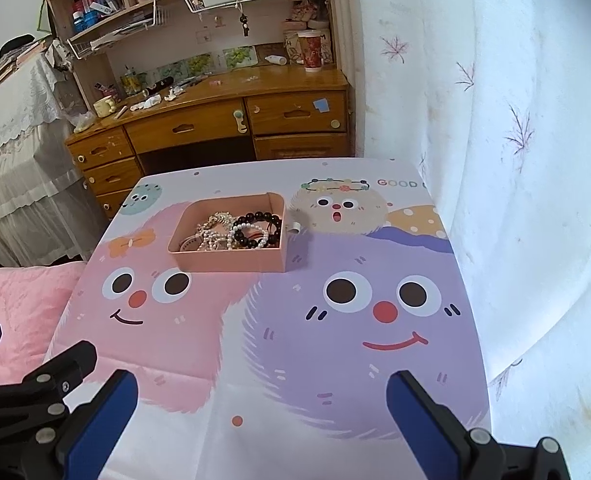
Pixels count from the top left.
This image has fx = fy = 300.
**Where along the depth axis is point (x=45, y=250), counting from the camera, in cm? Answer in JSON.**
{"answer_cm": 130.5}

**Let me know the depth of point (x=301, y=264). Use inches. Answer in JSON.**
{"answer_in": 17.1}

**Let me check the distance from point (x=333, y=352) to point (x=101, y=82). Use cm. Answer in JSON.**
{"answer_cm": 163.5}

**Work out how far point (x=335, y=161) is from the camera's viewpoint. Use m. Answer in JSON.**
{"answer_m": 0.637}

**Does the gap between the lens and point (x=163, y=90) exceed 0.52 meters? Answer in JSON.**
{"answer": true}

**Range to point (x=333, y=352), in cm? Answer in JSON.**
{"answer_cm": 33.3}

